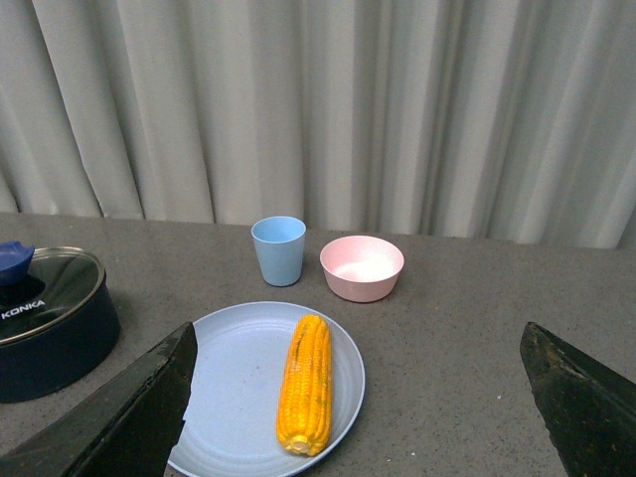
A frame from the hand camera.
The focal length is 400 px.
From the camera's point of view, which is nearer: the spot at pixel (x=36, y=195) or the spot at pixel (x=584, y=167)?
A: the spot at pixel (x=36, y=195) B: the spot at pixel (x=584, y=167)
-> B
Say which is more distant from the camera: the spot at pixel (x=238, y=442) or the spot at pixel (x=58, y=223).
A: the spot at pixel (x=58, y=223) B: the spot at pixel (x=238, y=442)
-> A
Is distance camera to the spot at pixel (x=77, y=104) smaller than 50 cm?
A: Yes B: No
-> B
